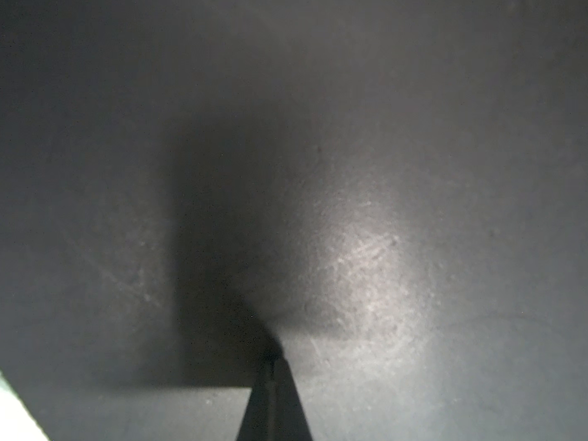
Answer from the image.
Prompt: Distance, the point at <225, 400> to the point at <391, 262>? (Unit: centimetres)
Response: About 7.1 centimetres.

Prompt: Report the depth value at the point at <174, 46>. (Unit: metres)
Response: About 0.061 metres.

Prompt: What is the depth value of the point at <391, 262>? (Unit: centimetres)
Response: About 8.8 centimetres.

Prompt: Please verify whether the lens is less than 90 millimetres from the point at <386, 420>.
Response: No.

